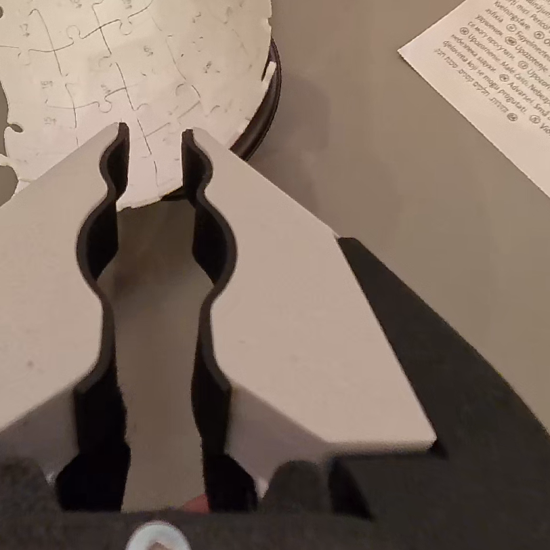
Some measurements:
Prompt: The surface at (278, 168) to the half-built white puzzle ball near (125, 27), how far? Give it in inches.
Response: 3 in

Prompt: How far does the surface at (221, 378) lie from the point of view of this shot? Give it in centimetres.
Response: 7 cm

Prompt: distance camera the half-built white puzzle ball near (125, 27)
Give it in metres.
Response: 0.20 m

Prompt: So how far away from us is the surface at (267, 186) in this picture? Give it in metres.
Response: 0.11 m

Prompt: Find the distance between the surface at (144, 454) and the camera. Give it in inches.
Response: 8 in

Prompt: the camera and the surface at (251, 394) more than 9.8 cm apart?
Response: no

